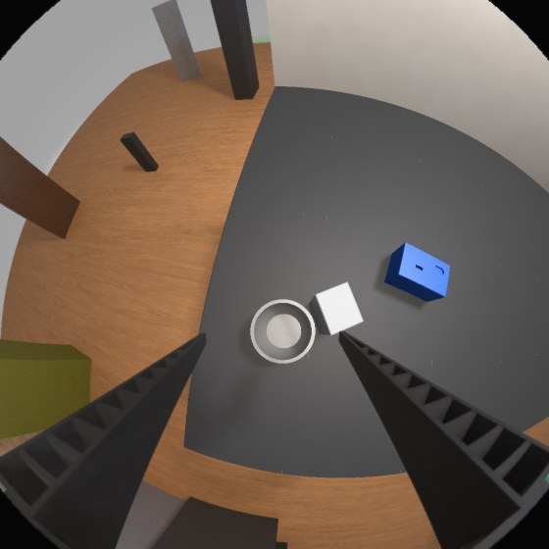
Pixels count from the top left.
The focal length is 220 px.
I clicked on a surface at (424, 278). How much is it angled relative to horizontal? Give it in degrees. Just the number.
1
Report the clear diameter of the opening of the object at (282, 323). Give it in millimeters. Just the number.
60
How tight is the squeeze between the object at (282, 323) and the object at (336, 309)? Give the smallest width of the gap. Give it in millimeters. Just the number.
6
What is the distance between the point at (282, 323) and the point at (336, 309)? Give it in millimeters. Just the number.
90
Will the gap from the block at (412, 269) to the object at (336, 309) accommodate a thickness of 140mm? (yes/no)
No.
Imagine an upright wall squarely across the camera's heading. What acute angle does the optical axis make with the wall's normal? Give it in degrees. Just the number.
75
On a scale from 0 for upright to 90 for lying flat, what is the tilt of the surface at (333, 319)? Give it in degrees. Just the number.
90
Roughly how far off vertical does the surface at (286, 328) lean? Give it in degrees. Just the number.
90
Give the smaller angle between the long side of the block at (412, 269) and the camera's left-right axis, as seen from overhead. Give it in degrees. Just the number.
24
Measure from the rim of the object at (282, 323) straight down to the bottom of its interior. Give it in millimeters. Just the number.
42
